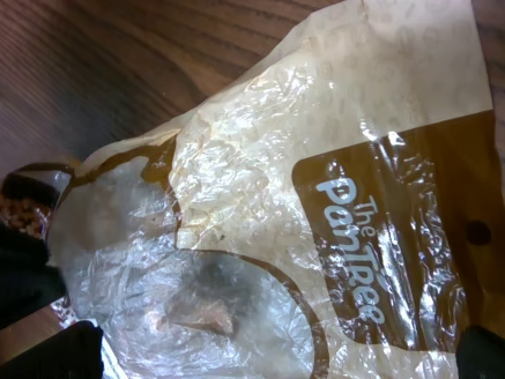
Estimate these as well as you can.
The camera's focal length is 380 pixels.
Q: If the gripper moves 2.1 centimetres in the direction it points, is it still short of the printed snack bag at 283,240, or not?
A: Yes
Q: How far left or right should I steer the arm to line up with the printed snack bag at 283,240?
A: 0.2 centimetres to the left
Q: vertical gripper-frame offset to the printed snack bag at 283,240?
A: 0.4 centimetres up
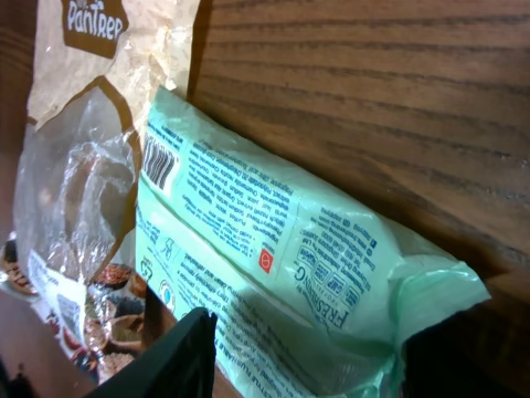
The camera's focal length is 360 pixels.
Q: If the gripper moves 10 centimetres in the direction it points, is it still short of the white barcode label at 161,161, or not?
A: No
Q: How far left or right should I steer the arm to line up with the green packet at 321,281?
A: 0.2 centimetres to the right
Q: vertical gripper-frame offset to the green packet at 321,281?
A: 1.5 centimetres up
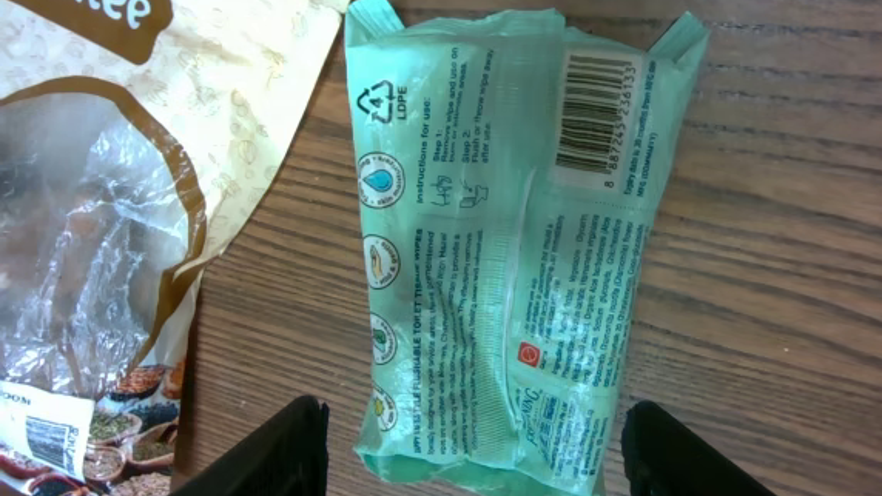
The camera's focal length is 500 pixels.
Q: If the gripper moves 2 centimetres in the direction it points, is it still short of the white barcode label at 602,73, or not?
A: Yes
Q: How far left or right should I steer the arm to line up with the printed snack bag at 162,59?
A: 9.0 centimetres to the left
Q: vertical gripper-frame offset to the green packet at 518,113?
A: 5.2 centimetres up
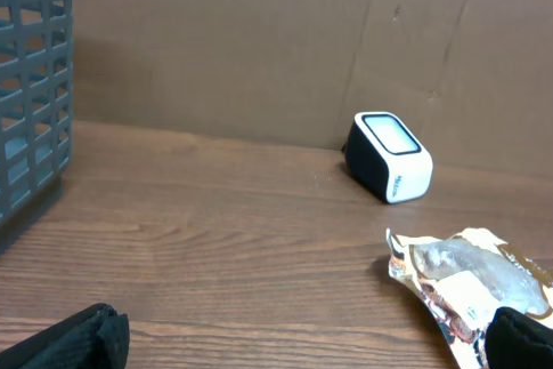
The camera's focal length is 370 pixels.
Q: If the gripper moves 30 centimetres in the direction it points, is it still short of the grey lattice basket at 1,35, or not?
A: No
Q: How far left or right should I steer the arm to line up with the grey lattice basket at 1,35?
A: 20.4 centimetres to the left
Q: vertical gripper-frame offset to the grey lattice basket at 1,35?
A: 5.9 centimetres up
